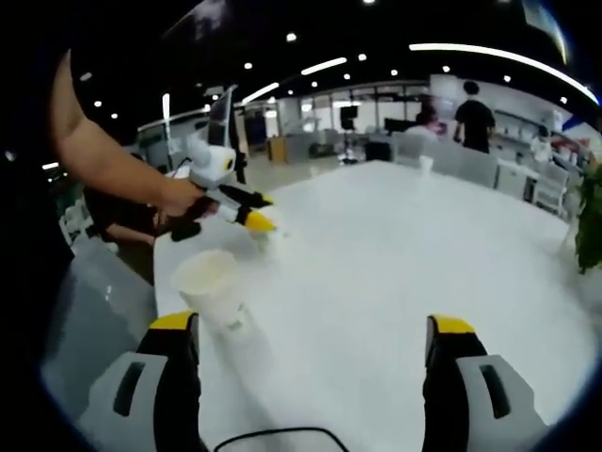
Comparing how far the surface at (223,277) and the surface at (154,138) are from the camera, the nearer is the surface at (223,277).
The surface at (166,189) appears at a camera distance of 0.28 m.
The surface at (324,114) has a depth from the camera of 5.36 m.
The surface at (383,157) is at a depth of 4.20 m.
